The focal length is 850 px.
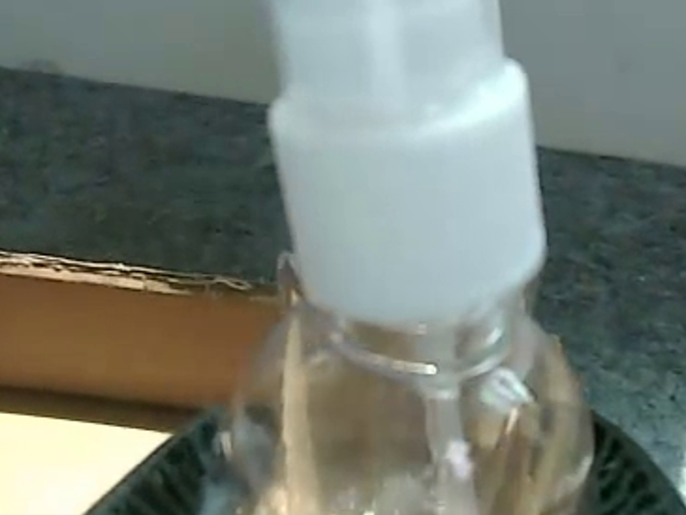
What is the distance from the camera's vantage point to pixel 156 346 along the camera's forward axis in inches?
7.57

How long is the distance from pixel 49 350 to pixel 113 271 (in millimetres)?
28

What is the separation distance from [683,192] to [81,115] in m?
0.206

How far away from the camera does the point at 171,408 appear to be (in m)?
0.204

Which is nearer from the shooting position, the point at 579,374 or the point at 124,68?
the point at 579,374

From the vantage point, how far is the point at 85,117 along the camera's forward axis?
299 mm

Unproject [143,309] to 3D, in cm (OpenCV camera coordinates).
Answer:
(-4.3, 1.1, 18.7)

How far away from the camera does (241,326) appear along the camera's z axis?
7.31 inches

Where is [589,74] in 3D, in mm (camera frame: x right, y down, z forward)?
(81, -60, 273)

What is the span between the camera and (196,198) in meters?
0.267

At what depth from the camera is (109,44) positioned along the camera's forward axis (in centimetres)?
30.7

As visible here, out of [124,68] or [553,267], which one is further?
[124,68]

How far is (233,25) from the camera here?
29.2 centimetres

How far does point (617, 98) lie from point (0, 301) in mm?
196

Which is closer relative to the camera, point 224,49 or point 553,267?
point 553,267

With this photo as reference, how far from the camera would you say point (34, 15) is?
12.08 inches
